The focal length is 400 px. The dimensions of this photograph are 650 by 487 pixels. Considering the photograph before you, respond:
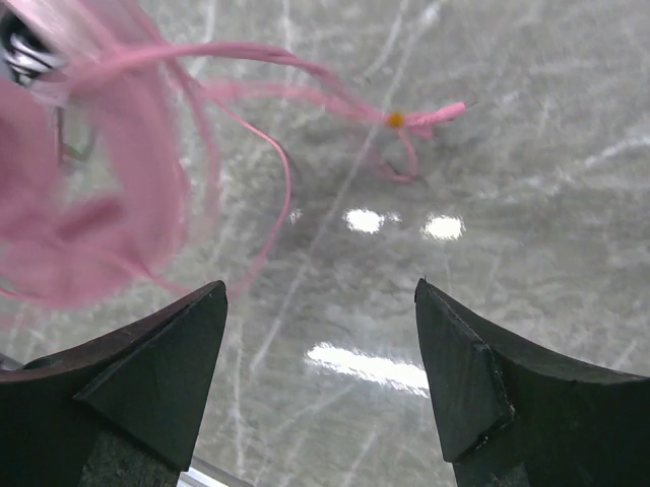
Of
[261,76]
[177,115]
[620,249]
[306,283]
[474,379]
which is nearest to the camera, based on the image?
[474,379]

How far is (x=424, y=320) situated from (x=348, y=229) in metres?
0.215

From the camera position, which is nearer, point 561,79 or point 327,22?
point 561,79

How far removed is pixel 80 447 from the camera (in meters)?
0.067

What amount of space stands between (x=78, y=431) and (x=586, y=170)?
0.301 metres

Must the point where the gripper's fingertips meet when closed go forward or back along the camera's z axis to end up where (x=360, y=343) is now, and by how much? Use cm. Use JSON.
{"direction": "forward", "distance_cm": 18.2}

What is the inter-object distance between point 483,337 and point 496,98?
0.259 metres

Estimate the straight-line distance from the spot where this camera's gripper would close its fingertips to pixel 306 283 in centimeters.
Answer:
21.5

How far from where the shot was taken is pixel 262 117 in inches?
16.10

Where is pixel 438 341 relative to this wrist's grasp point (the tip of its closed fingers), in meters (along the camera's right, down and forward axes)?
(0.037, 0.011, -0.031)

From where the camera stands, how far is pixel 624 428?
0.152 ft

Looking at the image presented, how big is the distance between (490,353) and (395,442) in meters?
0.263

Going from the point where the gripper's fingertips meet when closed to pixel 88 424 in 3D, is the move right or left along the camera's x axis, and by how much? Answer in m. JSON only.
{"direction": "left", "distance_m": 0.036}

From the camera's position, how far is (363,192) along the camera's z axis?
34.4 cm

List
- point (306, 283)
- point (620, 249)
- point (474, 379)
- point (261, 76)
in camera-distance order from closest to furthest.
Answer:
point (474, 379) < point (620, 249) < point (306, 283) < point (261, 76)

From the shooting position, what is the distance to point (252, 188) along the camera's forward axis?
0.406 m

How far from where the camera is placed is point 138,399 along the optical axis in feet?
0.276

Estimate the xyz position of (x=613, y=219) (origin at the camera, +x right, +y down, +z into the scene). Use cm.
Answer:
(18.1, -1.4, 25.4)

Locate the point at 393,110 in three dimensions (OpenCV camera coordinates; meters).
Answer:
(0.052, -0.111, 0.338)

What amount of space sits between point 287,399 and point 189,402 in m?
0.266

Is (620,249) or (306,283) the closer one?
(620,249)

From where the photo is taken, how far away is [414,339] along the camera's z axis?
1.014 feet

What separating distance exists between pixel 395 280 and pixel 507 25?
21.2 centimetres

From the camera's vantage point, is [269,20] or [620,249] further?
[269,20]

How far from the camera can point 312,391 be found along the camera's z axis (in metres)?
0.348

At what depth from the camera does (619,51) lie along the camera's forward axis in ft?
0.861

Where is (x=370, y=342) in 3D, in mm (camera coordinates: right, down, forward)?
(31, 83, 327)
